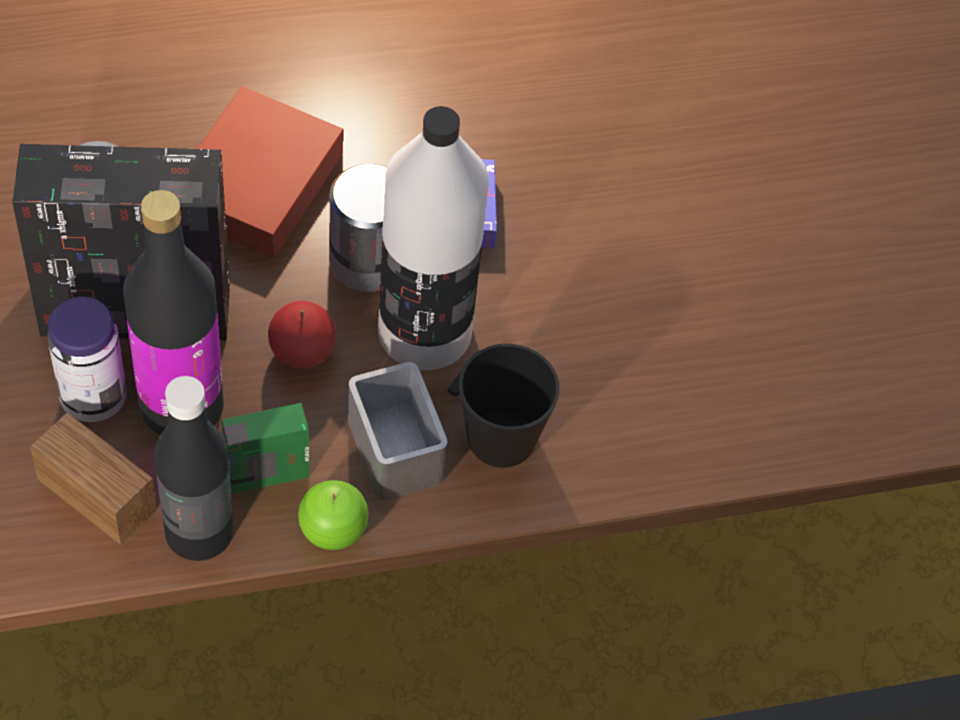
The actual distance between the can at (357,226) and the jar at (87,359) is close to 0.27 meters.
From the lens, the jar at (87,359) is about 1.78 meters away.
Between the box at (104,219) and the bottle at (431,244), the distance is 0.28 meters.
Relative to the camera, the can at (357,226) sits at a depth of 1.87 meters.
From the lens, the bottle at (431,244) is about 1.75 meters away.
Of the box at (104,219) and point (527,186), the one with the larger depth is point (527,186).
